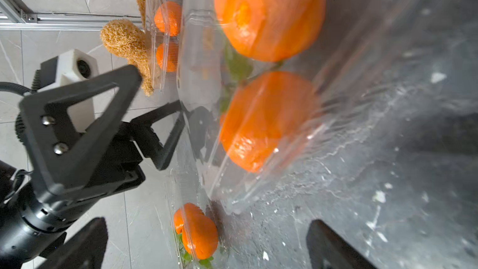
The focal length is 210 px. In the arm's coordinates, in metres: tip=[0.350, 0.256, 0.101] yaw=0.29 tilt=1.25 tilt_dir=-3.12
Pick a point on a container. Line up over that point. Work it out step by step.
Container: pixel (162, 17)
Where the gripper would land: (353, 191)
Gap right in the picture ≈ -0.319 m
Gap up in the picture ≈ 0.136 m
Picture right, in the arm's axes = (cos(yaw), sin(yaw)) = (cos(0.29), sin(0.29)) = (0.958, 0.286)
Picture up, in the arm's axes = (-sin(yaw), cos(yaw)) = (-0.286, 0.958)
Move = gap right × picture right + gap up × picture up = -0.319 × (0.958, 0.286) + 0.136 × (-0.286, 0.958) = (-0.344, 0.039) m
Goal = tip + move = (0.350, 0.256) + (-0.344, 0.039) = (0.006, 0.295) m
Length of the move = √((-0.344)² + 0.039²) = 0.346 m
Lined up before the move (within 0.02 m)? 0.346 ≥ 0.02, so no
